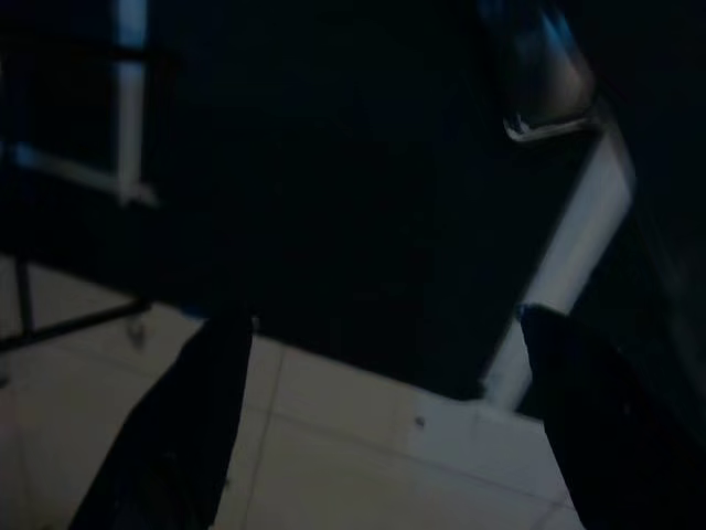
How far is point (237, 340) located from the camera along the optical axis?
94 mm

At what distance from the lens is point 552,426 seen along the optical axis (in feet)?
0.292

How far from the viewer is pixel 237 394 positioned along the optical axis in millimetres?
92
